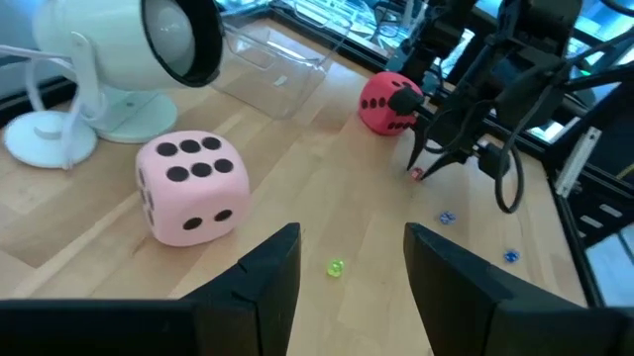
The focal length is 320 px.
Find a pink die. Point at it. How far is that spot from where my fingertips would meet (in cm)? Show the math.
Where the fingertips would meet: at (349, 238), depth ≈ 11.0 cm
Pink die: at (192, 178), depth ≈ 28.5 cm
Forward = object depth − fingertip depth = 28.5 − 11.0 = 17.5 cm
Right of the fingertips ≈ -12.4 cm
Down from the fingertips ≈ -2.2 cm
Total distance = √(forward² + right² + down²) = √(17.5² + (-12.4)² + (-2.2)²) = 21.6 cm
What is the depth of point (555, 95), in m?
0.355
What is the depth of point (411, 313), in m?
0.380
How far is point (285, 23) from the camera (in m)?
0.904
